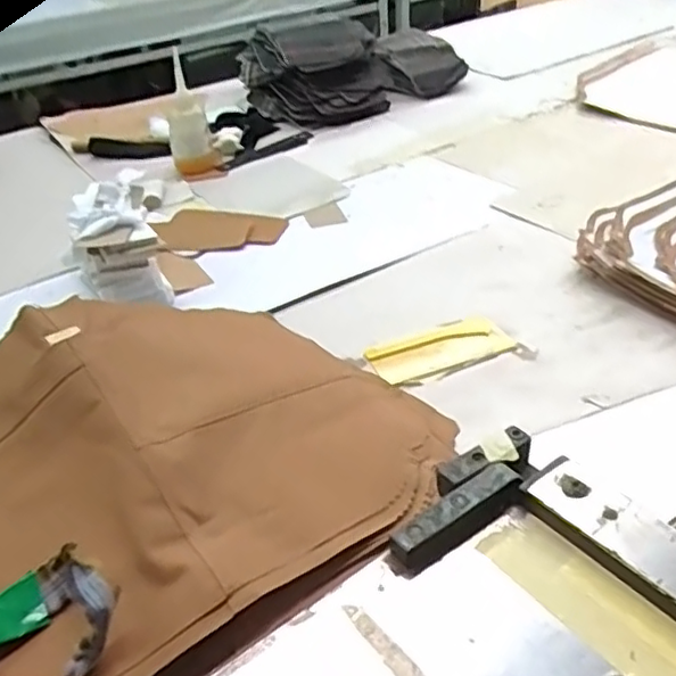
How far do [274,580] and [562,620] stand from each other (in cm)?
19.1

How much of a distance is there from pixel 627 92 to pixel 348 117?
0.510 meters

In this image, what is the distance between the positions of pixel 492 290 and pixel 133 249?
400 millimetres

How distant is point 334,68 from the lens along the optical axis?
128.6 centimetres

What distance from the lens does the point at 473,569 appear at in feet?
1.168

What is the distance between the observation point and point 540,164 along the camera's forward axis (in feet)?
3.512

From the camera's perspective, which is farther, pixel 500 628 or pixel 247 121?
pixel 247 121

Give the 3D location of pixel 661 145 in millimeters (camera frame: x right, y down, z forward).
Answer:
(491, -292, 1086)

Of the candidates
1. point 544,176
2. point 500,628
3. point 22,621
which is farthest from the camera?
point 544,176

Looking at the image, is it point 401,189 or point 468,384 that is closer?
point 468,384

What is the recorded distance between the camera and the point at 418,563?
36.0cm

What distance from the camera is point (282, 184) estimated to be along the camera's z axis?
3.594 ft

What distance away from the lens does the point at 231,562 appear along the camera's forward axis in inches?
18.18

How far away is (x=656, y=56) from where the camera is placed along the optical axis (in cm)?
142.8

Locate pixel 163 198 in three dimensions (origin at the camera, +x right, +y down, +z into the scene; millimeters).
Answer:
(-259, -206, 1060)

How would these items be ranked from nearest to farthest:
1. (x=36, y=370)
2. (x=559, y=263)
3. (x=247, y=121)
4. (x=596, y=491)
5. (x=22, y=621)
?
(x=596, y=491)
(x=22, y=621)
(x=36, y=370)
(x=559, y=263)
(x=247, y=121)

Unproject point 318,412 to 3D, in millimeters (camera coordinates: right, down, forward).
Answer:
(-16, 61, 583)

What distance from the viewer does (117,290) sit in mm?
781

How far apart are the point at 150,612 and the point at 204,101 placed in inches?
42.79

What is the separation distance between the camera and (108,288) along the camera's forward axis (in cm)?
77.8

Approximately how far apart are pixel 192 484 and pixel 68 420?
0.119 meters

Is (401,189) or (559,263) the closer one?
(559,263)

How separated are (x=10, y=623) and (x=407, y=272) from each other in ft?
1.794
